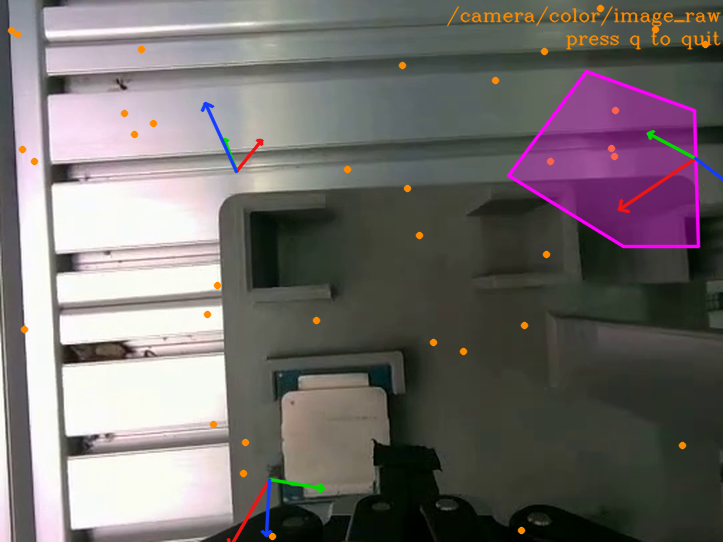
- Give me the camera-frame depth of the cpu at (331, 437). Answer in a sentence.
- The depth at the cpu at (331, 437) is 21 cm.
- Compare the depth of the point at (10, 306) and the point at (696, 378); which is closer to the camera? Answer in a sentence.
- Between the point at (10, 306) and the point at (696, 378), the one more in the foreground is the point at (696, 378).
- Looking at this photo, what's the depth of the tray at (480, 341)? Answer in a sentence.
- The tray at (480, 341) has a depth from the camera of 23 cm.
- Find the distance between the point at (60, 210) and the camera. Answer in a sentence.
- The point at (60, 210) lies at roughly 23 cm from the camera.
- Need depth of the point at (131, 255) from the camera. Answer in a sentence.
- The distance between the camera and the point at (131, 255) comes out to 24 cm.
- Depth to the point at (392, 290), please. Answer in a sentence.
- As far as I can tell, the point at (392, 290) is 23 cm from the camera.
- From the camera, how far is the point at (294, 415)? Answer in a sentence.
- The point at (294, 415) sits 21 cm from the camera.
